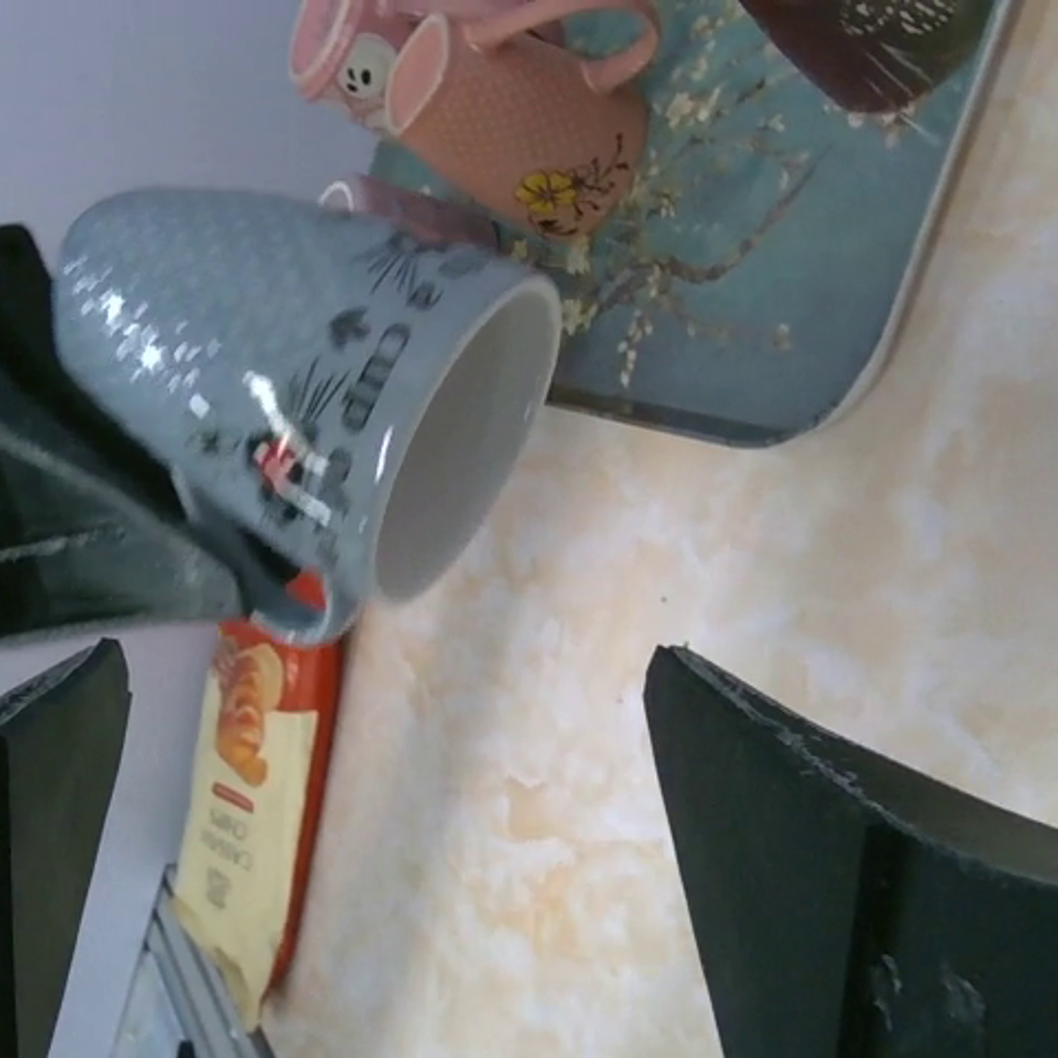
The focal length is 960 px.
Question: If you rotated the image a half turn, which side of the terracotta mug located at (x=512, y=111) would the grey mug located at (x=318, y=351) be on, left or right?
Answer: right

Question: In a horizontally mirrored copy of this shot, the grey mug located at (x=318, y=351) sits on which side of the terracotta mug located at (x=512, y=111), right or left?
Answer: right

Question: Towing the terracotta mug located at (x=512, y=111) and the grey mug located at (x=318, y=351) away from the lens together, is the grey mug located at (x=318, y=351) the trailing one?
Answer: yes

